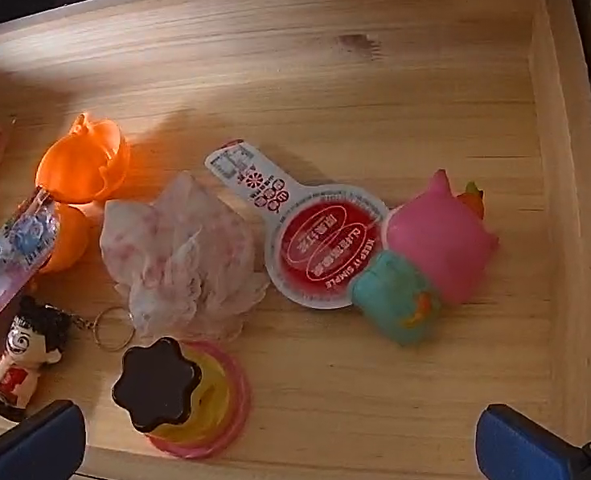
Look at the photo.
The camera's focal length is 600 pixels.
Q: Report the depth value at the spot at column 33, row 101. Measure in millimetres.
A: The spot at column 33, row 101 sits about 359 millimetres away.
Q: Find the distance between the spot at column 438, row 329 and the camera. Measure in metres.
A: The camera is 0.256 metres from the spot at column 438, row 329.
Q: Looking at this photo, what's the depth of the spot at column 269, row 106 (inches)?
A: 12.7 inches, roughly.
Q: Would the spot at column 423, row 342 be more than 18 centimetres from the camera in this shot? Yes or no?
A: Yes
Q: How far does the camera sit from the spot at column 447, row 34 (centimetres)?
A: About 29.5 centimetres from the camera.
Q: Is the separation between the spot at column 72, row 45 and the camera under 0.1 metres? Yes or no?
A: No
